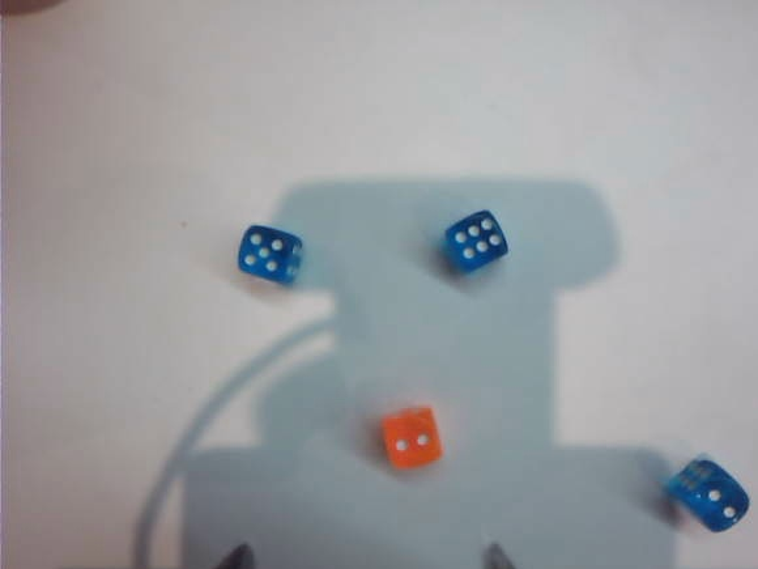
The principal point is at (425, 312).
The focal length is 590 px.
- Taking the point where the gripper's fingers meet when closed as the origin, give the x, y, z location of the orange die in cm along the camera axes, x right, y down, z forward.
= [0.6, -0.9, 3.9]
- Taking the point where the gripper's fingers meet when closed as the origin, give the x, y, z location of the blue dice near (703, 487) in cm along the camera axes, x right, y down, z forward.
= [7.1, 0.2, 3.9]
